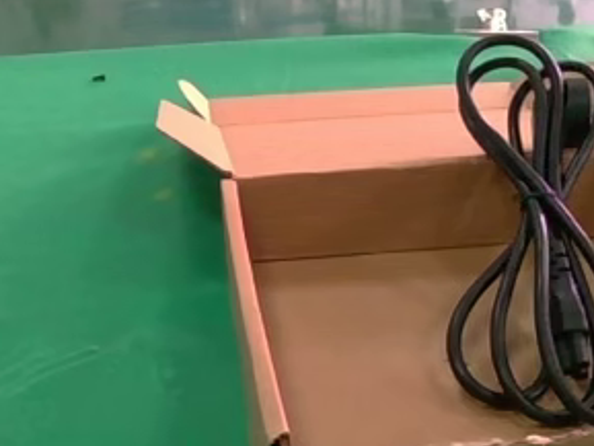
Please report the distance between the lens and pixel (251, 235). 43.0 cm
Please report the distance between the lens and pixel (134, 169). 53.9 cm
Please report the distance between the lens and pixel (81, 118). 60.7 cm
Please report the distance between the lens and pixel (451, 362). 35.6 cm
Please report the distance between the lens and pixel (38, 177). 52.8 cm
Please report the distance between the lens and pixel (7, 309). 41.0 cm
